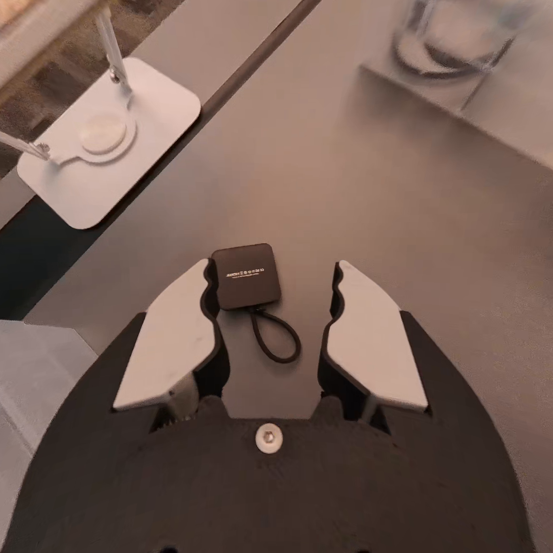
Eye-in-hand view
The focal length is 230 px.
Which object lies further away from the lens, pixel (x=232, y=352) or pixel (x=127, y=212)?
Looks like pixel (x=127, y=212).
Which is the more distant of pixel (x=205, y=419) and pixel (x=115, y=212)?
Pixel (x=115, y=212) sits farther back.
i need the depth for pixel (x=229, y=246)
I'd estimate 25.4 centimetres.
